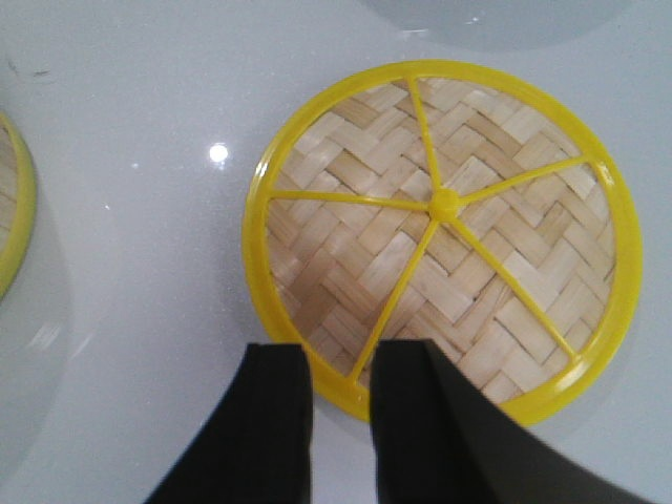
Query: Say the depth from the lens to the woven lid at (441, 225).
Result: 265 mm
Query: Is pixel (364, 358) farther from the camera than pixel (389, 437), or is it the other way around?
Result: pixel (364, 358)
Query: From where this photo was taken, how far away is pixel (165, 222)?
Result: 313 mm
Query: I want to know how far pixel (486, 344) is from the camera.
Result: 256 mm
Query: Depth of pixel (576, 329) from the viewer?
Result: 263 mm
